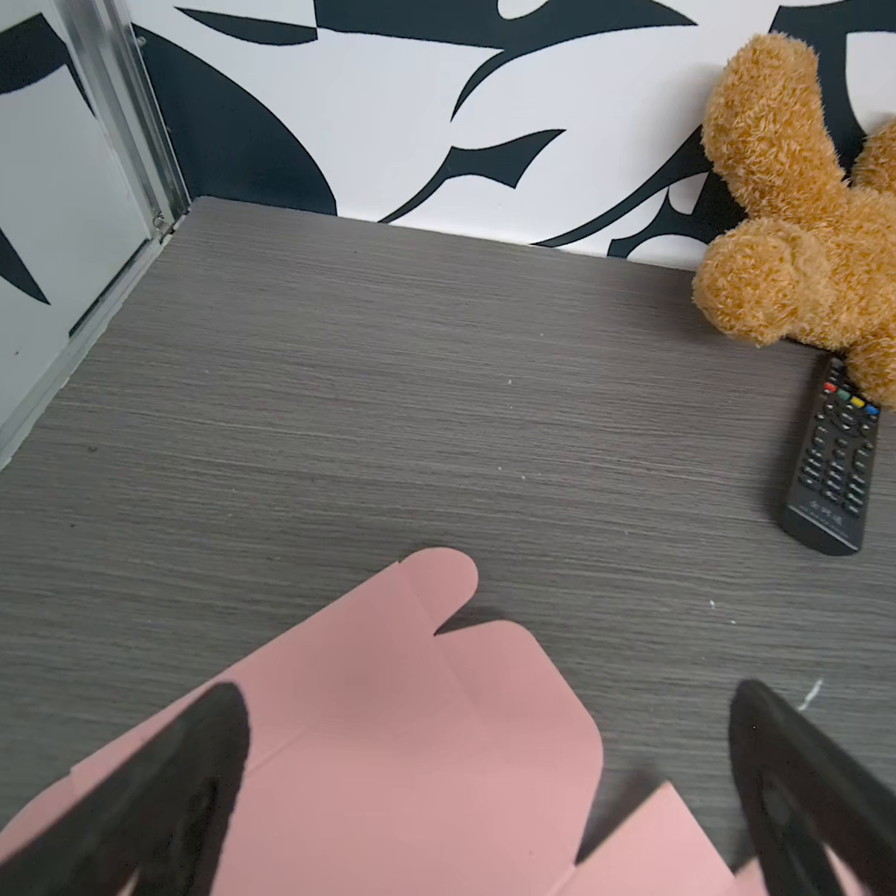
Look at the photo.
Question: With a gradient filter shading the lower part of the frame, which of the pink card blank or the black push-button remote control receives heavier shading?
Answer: the pink card blank

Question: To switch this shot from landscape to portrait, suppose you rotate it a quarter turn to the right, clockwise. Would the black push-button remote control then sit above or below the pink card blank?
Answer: below

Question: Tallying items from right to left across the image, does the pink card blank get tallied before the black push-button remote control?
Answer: no

